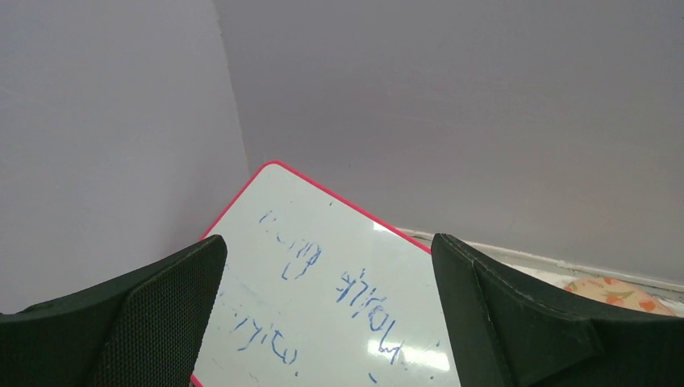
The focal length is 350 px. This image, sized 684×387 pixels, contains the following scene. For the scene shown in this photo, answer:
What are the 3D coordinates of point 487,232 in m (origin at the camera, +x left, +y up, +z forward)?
(-0.265, -0.064, 0.650)

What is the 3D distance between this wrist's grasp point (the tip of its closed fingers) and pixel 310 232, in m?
0.33

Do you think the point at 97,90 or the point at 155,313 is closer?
the point at 155,313

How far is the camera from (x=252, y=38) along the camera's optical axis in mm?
540

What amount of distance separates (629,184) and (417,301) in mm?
388

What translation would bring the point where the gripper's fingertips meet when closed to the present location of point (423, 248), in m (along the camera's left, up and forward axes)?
(-0.102, -0.043, 0.276)

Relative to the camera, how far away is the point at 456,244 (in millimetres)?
125

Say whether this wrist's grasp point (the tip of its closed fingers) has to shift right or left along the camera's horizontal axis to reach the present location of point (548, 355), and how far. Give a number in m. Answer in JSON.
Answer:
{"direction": "right", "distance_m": 0.047}

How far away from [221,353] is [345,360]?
0.16 metres

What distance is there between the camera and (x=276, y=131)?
64.0 cm

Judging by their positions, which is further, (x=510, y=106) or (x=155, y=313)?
(x=510, y=106)

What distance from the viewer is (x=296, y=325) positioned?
423 millimetres

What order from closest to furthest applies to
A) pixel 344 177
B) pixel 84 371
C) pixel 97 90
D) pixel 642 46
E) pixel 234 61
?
pixel 84 371 → pixel 97 90 → pixel 642 46 → pixel 234 61 → pixel 344 177

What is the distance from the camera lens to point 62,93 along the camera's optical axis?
332 mm

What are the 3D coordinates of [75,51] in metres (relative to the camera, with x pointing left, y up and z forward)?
(0.263, 0.143, 0.337)

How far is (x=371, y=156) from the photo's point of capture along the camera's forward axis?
2.021 ft

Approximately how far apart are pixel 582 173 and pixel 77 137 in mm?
659

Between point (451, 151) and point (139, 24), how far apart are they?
1.508 feet

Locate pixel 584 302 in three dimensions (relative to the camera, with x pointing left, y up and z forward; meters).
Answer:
(-0.053, -0.023, 0.077)

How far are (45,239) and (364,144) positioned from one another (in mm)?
443

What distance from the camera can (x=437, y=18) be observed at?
0.45 meters

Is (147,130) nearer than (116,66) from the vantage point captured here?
No

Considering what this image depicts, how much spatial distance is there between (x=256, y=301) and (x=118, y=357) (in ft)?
1.28

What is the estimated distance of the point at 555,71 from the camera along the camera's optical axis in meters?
0.45

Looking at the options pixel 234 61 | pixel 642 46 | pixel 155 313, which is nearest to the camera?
pixel 155 313

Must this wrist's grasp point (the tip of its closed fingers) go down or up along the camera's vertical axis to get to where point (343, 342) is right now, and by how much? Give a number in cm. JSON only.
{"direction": "down", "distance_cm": 14.7}

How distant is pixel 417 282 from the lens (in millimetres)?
409
